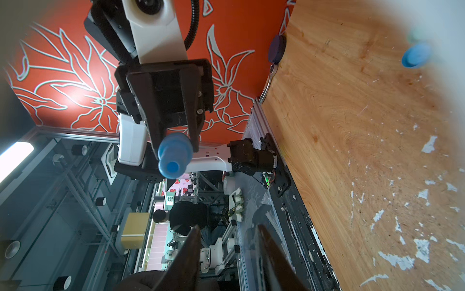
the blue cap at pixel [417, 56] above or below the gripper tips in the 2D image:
Above.
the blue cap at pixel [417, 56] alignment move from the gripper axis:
Right by 0.238 meters / up by 0.086 meters.
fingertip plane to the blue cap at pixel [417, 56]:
0.168 meters.
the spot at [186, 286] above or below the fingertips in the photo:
Below.
